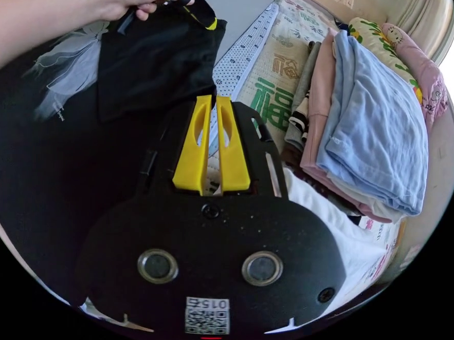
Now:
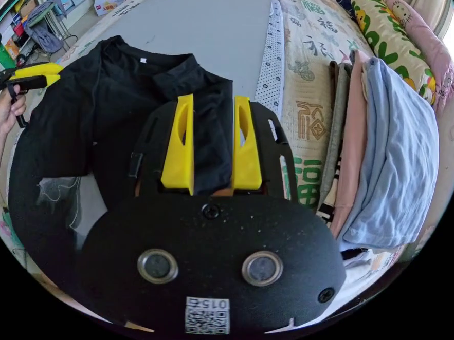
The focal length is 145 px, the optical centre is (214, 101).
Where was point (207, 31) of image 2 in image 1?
[214, 3]
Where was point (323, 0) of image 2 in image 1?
[321, 19]
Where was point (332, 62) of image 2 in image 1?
[311, 42]
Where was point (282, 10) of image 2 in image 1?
[279, 10]
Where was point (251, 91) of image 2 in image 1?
[238, 35]
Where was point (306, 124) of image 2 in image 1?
[280, 66]
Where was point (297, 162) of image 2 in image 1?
[269, 84]
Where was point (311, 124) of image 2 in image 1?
[285, 68]
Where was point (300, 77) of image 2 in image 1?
[281, 44]
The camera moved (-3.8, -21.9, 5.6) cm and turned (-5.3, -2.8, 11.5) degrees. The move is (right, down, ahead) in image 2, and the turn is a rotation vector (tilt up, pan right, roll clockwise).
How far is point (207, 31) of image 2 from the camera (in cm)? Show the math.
In image 1: (214, 3)
Lens distortion: too large to triangulate
Depth ≈ 41.7 cm
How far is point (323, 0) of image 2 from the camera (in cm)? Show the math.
In image 1: (321, 19)
Lens distortion: too large to triangulate
Depth ≈ 84.7 cm
